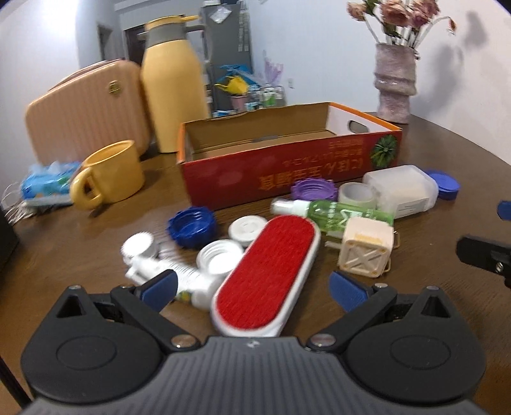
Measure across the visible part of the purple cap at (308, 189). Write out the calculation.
True size: about 5.7 cm
Edge pixels: (290, 189), (338, 189)
Apparent size = 338 - 290 = 48 px
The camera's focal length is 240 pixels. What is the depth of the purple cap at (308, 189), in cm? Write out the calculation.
Distance = focal length * true size / apparent size = 240 * 5.7 / 48 = 28.5 cm
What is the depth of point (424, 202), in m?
0.235
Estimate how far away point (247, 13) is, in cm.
216.3
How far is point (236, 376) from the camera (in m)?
0.046
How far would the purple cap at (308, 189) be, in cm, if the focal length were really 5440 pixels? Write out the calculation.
Distance = focal length * true size / apparent size = 5440 * 5.7 / 48 = 646.0 cm
